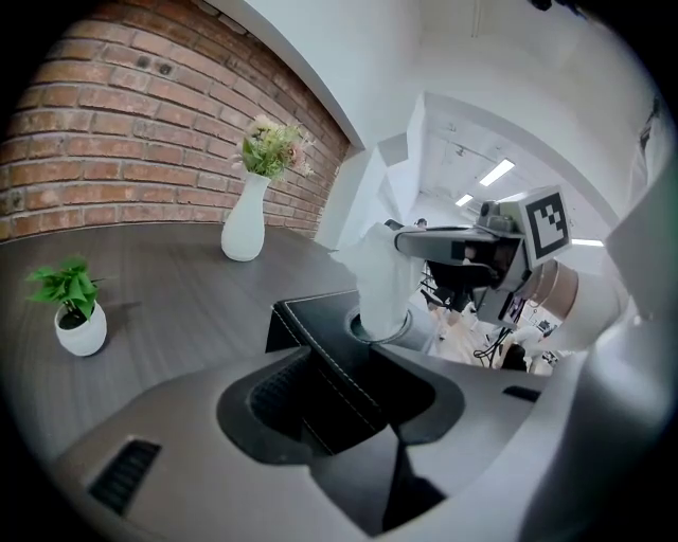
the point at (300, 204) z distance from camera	896 mm
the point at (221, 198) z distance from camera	487 mm
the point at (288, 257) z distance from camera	491 mm
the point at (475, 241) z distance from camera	127 mm
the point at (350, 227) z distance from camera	1189 mm
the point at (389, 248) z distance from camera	185 mm
